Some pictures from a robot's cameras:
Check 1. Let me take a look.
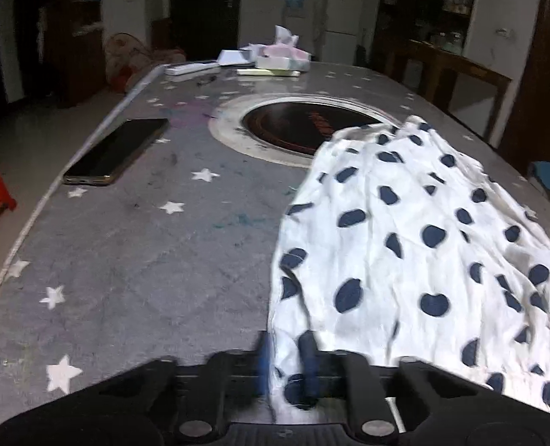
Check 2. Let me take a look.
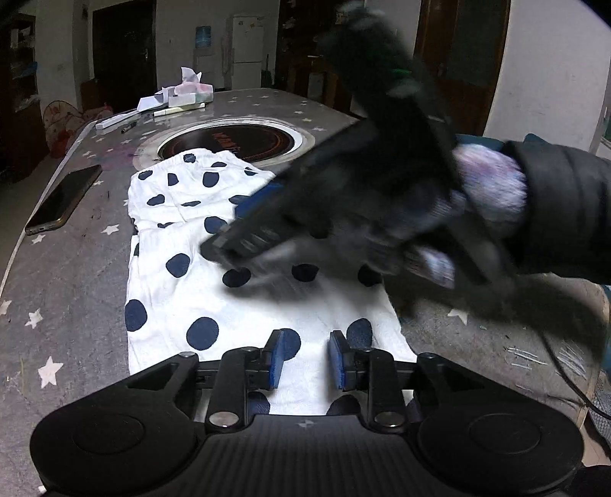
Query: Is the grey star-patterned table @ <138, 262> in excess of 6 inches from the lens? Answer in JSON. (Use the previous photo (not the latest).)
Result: {"answer": true}
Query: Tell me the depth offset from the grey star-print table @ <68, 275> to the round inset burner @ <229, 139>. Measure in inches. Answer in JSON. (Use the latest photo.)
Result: {"answer_in": 10.4}
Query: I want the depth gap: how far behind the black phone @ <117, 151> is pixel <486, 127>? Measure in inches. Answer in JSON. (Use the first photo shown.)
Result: {"answer_in": 72.1}
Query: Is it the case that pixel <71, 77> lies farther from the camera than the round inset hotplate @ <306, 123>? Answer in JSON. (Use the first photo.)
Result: {"answer": true}
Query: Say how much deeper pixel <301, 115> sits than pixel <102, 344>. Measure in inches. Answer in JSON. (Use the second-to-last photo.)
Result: {"answer_in": 12.8}
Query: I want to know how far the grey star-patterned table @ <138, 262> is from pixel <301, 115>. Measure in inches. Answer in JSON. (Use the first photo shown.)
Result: {"answer_in": 14.4}
